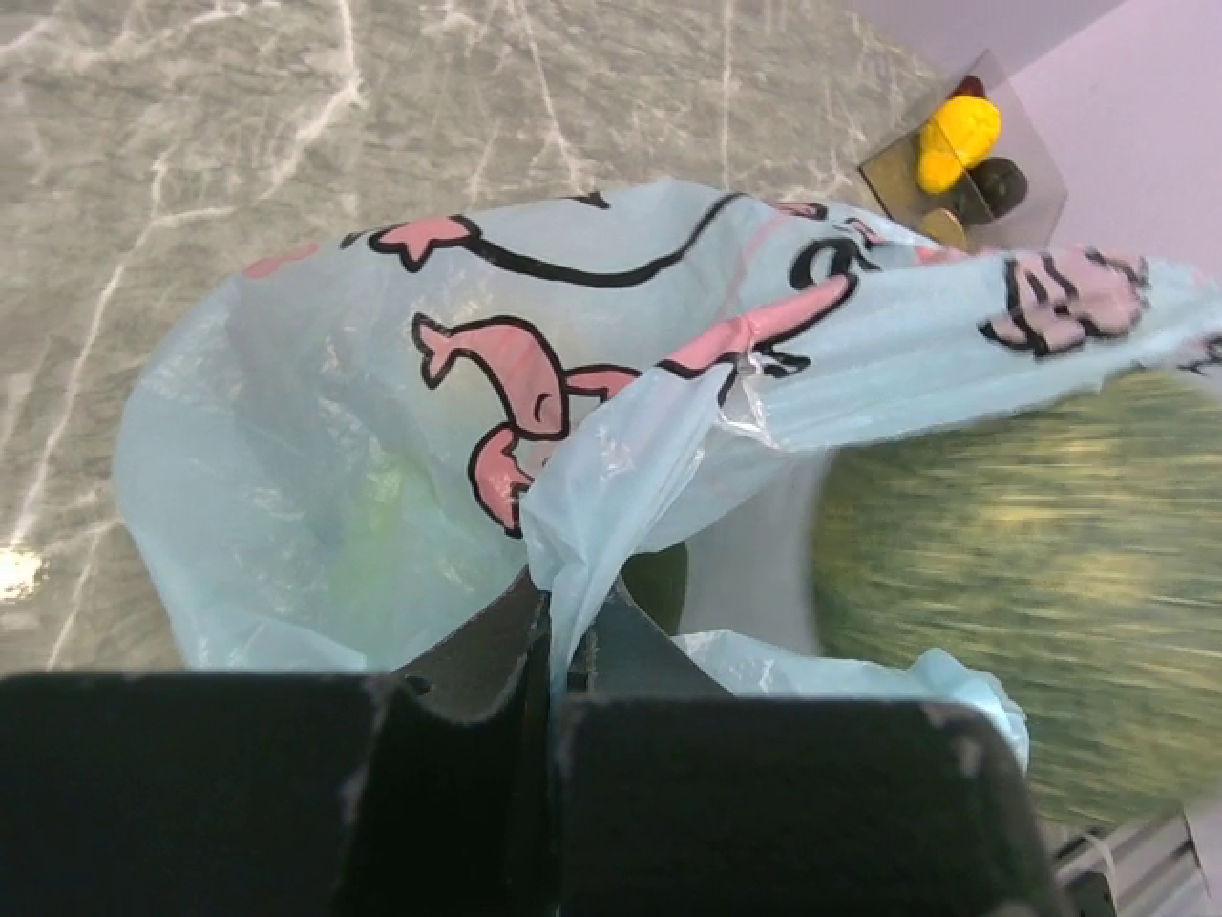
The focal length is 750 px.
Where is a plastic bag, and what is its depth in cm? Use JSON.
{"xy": [545, 383], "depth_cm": 18.8}
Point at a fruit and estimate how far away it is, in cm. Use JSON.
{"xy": [1041, 545], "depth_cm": 15.2}
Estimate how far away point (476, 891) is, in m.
0.06
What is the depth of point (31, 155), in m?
0.25
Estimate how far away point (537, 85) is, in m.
0.40
